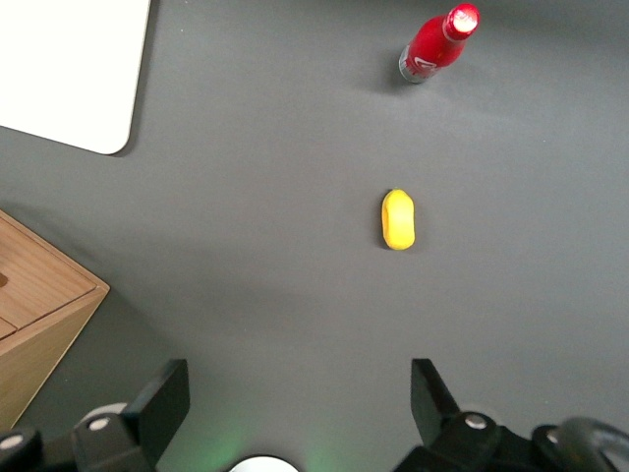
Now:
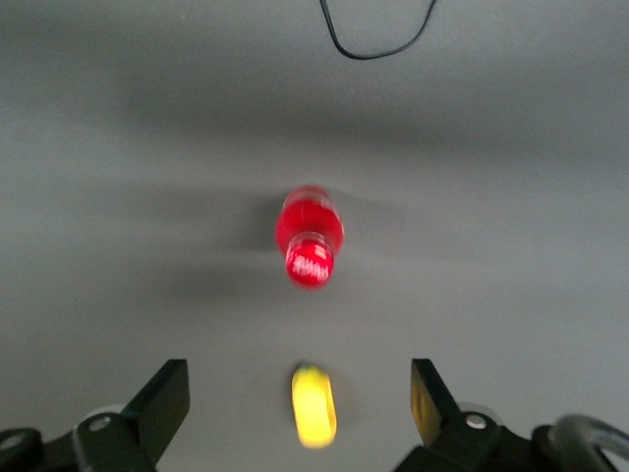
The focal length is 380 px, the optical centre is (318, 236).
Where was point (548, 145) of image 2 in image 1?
[603, 36]
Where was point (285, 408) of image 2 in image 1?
[373, 228]
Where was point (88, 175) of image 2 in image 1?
[263, 18]
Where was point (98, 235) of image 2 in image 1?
[261, 65]
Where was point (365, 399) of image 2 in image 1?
[435, 229]
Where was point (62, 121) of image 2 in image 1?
out of view
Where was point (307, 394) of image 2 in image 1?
[399, 203]
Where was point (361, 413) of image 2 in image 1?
[430, 240]
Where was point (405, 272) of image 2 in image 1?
[481, 125]
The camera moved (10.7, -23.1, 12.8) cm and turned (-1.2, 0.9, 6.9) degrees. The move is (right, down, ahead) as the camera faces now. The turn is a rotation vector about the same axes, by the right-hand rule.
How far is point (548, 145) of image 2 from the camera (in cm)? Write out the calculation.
Same point in image 1: (603, 36)
Lens distortion: small
With the camera's turn undone = (603, 36) rotated by (1.2, -0.9, -6.9) degrees = (571, -5)
Shift in y = -5 - 145 = -150 px
Pixels from centre = -5 - 236 = -241 px
Depth = (focal length × move down - pixels from centre × move ahead) / shift = (380 × (-23.1) - (-241) × 12.8) / (-150) = (-8778 - (-3084.8)) / (-150) = -5693.2 / (-150) = 38.0 cm
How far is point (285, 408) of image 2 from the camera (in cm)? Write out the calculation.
Same point in image 1: (373, 228)
Lens distortion: small
With the camera's turn undone = (373, 228) rotated by (1.2, -0.9, -6.9) degrees = (365, 214)
Shift in y = 214 - 408 = -194 px
Pixels from centre = 214 - 236 = -22 px
Depth = (focal length × move down - pixels from centre × move ahead) / shift = (380 × (-23.1) - (-22) × 12.8) / (-194) = (-8778 - (-281.6)) / (-194) = -8496.4 / (-194) = 43.8 cm
